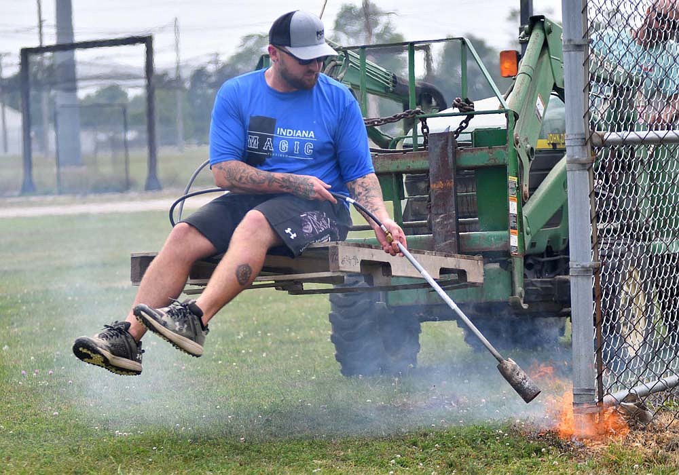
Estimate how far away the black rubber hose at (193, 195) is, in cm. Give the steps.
Edge pixels: (170, 225), (222, 188)
Physical span ≈ 34.3 cm
Span in the image = √((222 − 170)² + (225 − 188)²) = 64 px
Focal length ≈ 2020 px
Depth = focal length × physical span / span in the image = 2020 × 34.3 / 64 = 1082.6 cm
